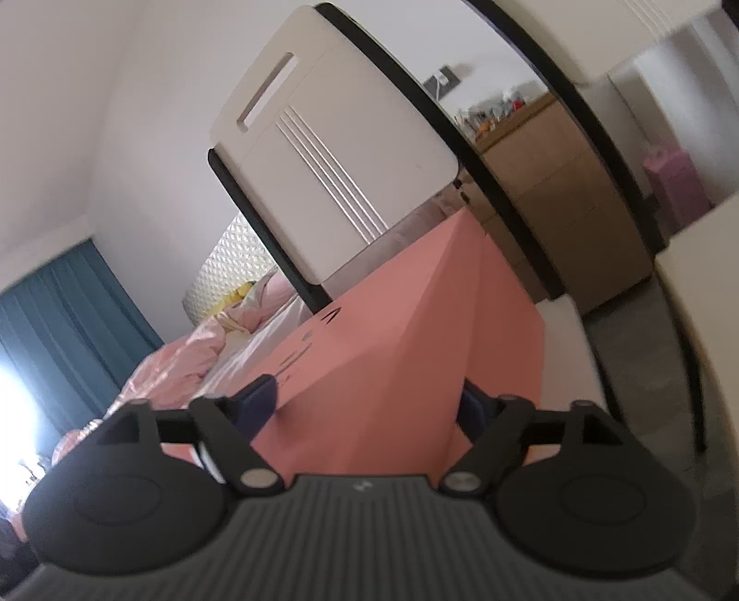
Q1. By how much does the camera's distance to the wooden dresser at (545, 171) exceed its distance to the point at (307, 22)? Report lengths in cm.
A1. 33.4cm

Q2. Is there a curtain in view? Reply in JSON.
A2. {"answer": "yes"}

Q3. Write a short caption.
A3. A gripper faces a pink object on a chair in a bedroom.

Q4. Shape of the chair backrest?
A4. Rectangular with rounded corners

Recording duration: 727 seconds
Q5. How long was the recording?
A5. The recording lasted 727 seconds.

